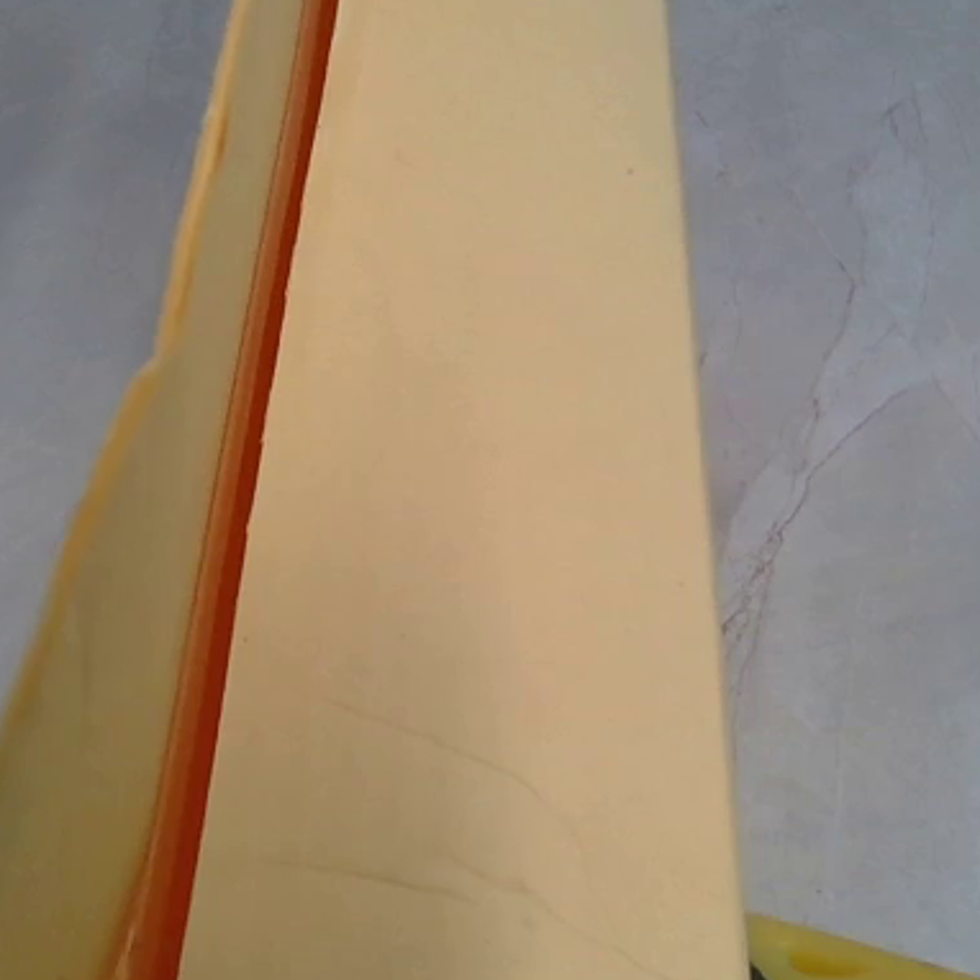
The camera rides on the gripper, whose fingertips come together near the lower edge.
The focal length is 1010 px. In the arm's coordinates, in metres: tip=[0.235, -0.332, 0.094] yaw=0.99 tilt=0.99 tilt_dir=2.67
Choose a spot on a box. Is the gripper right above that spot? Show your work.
Box: at (486, 611)
Where the gripper would land: (427, 966)
Error right in the image ≈ 0.010 m
Error up in the image ≈ 0.023 m
Image right, in the arm's axes = (cos(yaw), sin(yaw)) = (cos(0.99), sin(0.99)) = (0.549, 0.836)
Image up, in the arm's axes = (-sin(yaw), cos(yaw)) = (-0.836, 0.549)
Move = error right × image right + error up × image up = 0.010 × (0.549, 0.836) + 0.023 × (-0.836, 0.549) = (-0.014, 0.021) m
Goal = tip + move = (0.235, -0.332) + (-0.014, 0.021) = (0.221, -0.311) m
Distance to move = √((-0.014)² + 0.021²) = 0.025 m
Lined up (within 0.02 m)? 0.025 ≥ 0.02, so no
